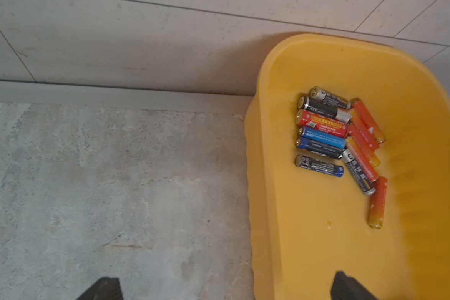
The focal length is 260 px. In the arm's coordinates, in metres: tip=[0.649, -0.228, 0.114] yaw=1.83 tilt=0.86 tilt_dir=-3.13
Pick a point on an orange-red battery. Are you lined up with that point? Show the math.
Orange-red battery: at (309, 120)
Spot straight below the gripper: (193, 263)
Offset right in the image ≈ 0.092 m
Offset up in the image ≈ 0.105 m
Image right, in the arm's axes = (cos(yaw), sin(yaw)) = (cos(1.83), sin(1.83)) = (-0.256, 0.967)
Image up, in the arm's axes = (-sin(yaw), cos(yaw)) = (-0.967, -0.256)
Move = offset right × image right + offset up × image up = 0.092 × (-0.256, 0.967) + 0.105 × (-0.967, -0.256) = (-0.125, 0.062) m
Target = tip + move = (0.649, -0.228) + (-0.125, 0.062) = (0.524, -0.166) m
Distance to move = √((-0.125)² + 0.062²) = 0.140 m
Lined up (within 0.02 m)? 0.140 ≥ 0.02, so no
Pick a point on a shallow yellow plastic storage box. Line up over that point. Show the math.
Shallow yellow plastic storage box: at (427, 264)
Spot straight below the gripper: (193, 263)
Offset right in the image ≈ 0.196 m
Offset up in the image ≈ -0.003 m
Image right, in the arm's axes = (cos(yaw), sin(yaw)) = (cos(1.83), sin(1.83)) = (-0.256, 0.967)
Image up, in the arm's axes = (-sin(yaw), cos(yaw)) = (-0.967, -0.256)
Move = offset right × image right + offset up × image up = 0.196 × (-0.256, 0.967) + (-0.003) × (-0.967, -0.256) = (-0.047, 0.190) m
Target = tip + move = (0.649, -0.228) + (-0.047, 0.190) = (0.602, -0.038) m
Distance to move = √((-0.047)² + 0.190²) = 0.196 m
Lined up before moving (within 0.02 m)? 0.196 ≥ 0.02, so no
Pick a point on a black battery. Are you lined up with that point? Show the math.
Black battery: at (366, 185)
Spot straight below the gripper: (193, 263)
Offset right in the image ≈ 0.145 m
Offset up in the image ≈ 0.056 m
Image right, in the arm's axes = (cos(yaw), sin(yaw)) = (cos(1.83), sin(1.83)) = (-0.256, 0.967)
Image up, in the arm's axes = (-sin(yaw), cos(yaw)) = (-0.967, -0.256)
Move = offset right × image right + offset up × image up = 0.145 × (-0.256, 0.967) + 0.056 × (-0.967, -0.256) = (-0.091, 0.126) m
Target = tip + move = (0.649, -0.228) + (-0.091, 0.126) = (0.558, -0.102) m
Distance to move = √((-0.091)² + 0.126²) = 0.155 m
Lined up (within 0.02 m)? 0.155 ≥ 0.02, so no
